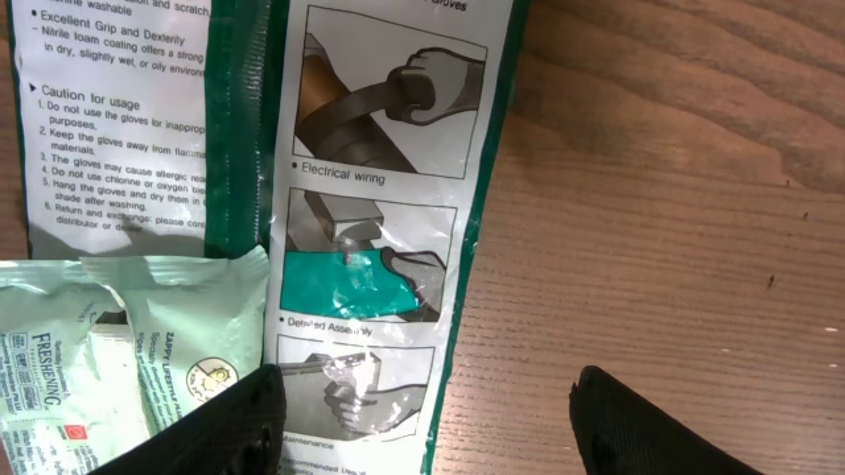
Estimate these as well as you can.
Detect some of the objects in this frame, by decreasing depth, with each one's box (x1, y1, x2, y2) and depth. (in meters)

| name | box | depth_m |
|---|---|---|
| green glove package | [206, 0, 528, 475] | 0.119 |
| green wet wipe packet | [0, 248, 268, 475] | 0.112 |

